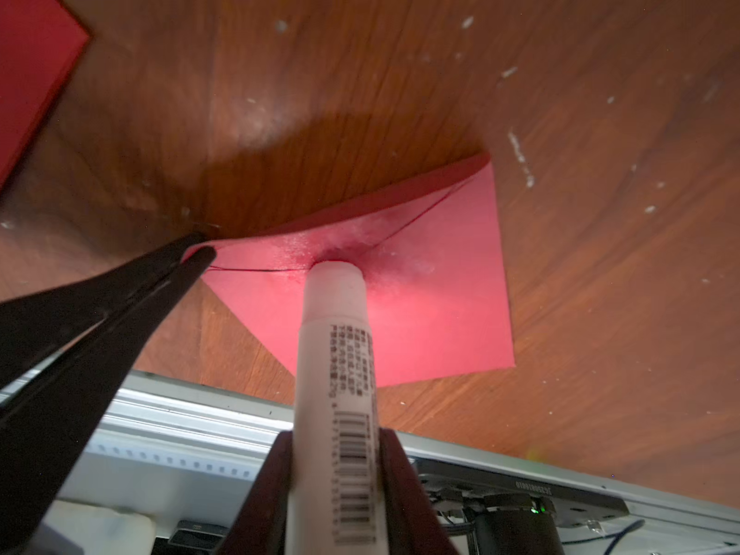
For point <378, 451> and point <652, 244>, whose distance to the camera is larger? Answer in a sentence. Between point <378, 451> and point <652, 244>, the object deeper in the scene is point <652, 244>.
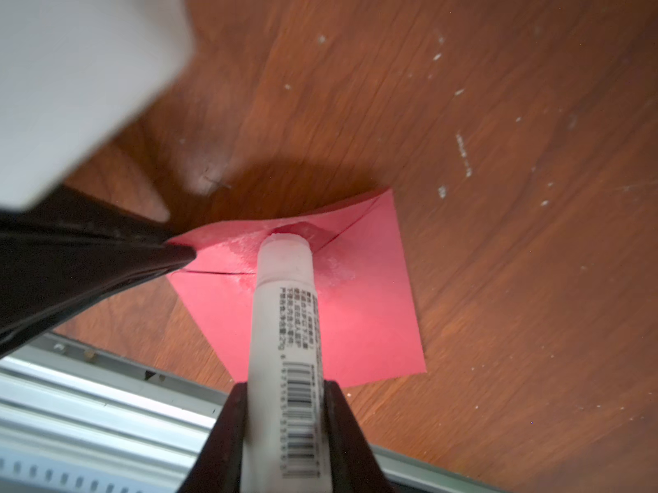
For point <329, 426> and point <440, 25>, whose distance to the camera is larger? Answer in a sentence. Between point <329, 426> and point <440, 25>, the object deeper in the scene is point <440, 25>.
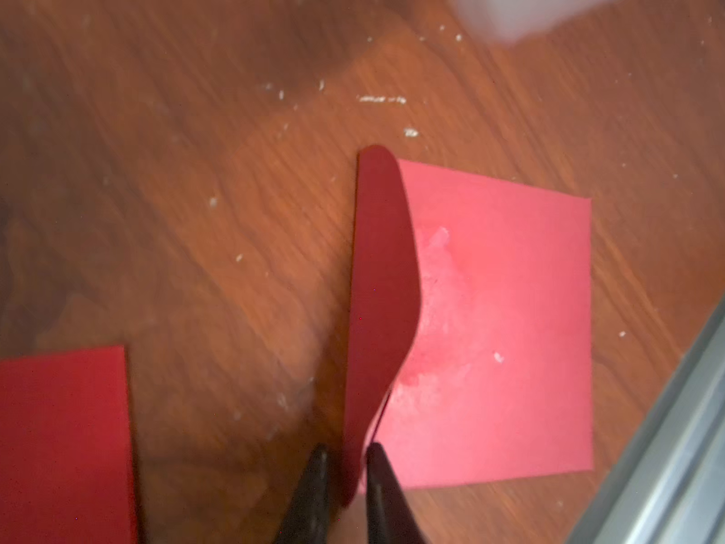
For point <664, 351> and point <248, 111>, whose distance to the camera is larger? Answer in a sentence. Between point <664, 351> and point <248, 111>, the object deeper in the scene is point <664, 351>.
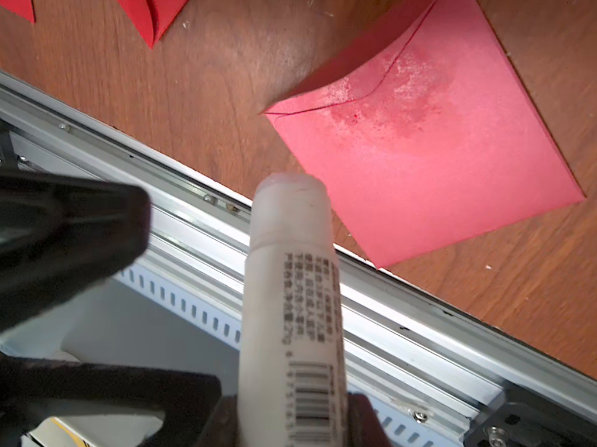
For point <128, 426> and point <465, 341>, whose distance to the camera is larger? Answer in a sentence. Between point <128, 426> and point <465, 341>, the object deeper in the scene is point <465, 341>.
